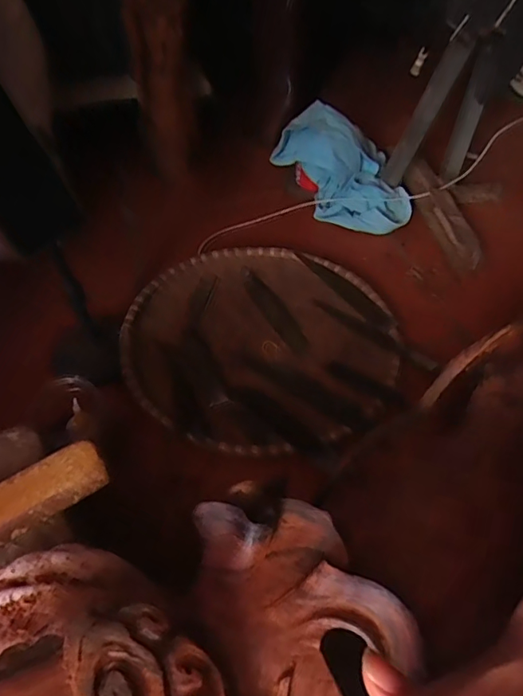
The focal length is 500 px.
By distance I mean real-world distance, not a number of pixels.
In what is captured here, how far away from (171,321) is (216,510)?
0.43 meters

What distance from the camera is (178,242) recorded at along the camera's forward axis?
961mm

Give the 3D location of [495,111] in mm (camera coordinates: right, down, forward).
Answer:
(366, -370, 785)

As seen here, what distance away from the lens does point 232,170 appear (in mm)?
969

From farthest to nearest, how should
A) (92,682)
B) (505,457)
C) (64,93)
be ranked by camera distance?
(64,93), (505,457), (92,682)

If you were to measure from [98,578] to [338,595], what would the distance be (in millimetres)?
175

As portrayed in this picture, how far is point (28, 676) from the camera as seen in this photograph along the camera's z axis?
0.648ft

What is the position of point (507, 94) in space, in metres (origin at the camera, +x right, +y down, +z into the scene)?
(0.372, -0.384, 0.758)

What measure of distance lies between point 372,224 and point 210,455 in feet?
1.58

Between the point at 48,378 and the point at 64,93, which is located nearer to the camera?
the point at 48,378

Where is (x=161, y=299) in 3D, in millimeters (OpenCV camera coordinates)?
(-136, -67, 684)

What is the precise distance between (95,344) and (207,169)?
1.597 feet

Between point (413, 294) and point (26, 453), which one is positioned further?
point (413, 294)

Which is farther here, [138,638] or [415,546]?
[415,546]

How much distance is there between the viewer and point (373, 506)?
305 millimetres

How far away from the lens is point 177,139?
0.93 meters

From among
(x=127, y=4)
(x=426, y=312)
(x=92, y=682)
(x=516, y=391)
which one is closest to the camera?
(x=92, y=682)

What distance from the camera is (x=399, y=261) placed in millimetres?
777

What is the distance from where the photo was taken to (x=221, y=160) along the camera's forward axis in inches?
37.86

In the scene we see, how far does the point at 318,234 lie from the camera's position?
2.631ft

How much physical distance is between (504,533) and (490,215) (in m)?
0.74

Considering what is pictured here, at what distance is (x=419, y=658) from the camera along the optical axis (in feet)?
0.72

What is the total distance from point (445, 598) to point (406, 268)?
0.59 metres
